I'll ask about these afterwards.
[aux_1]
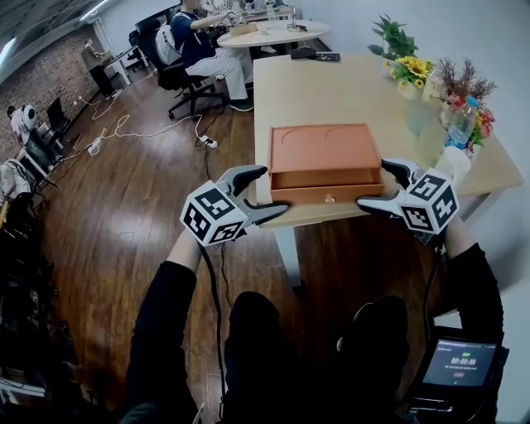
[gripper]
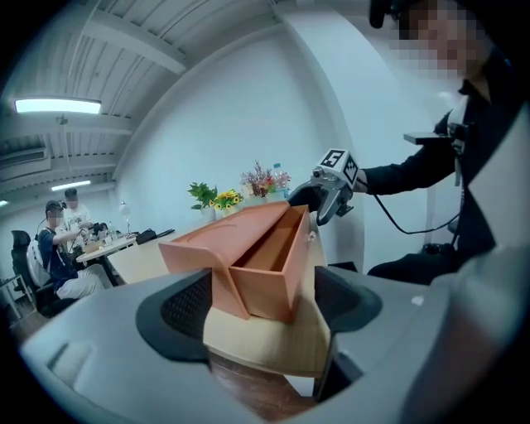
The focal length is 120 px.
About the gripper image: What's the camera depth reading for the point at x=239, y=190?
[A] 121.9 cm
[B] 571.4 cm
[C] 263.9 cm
A
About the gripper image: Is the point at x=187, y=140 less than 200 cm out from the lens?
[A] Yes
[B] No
A
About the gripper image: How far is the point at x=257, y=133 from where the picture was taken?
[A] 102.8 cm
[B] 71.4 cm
A
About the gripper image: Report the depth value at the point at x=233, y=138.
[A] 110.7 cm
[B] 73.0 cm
A
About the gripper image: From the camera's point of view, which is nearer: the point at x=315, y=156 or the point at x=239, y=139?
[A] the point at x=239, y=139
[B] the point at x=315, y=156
B
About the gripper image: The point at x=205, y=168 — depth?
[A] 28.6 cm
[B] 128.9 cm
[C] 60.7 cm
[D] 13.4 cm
B
